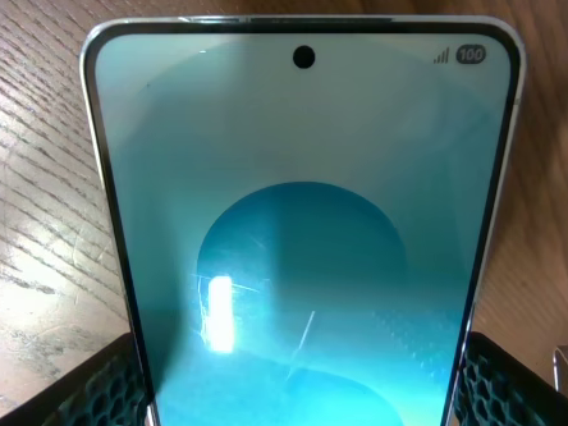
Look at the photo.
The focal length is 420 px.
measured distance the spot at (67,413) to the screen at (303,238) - 47 mm
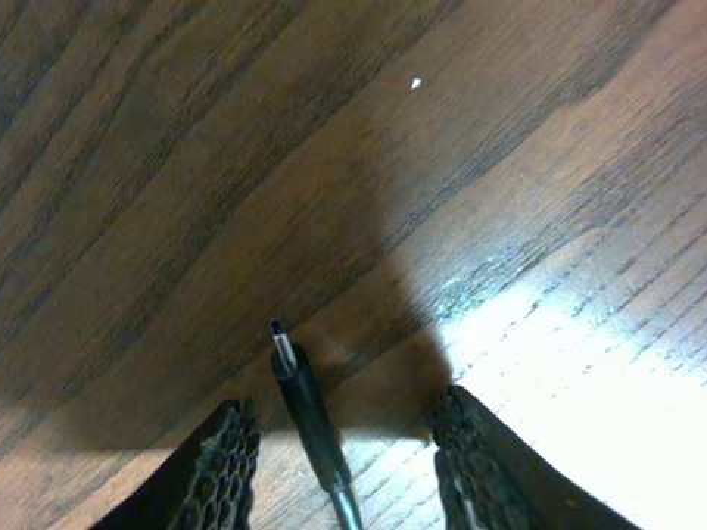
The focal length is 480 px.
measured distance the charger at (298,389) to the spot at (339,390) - 9 mm
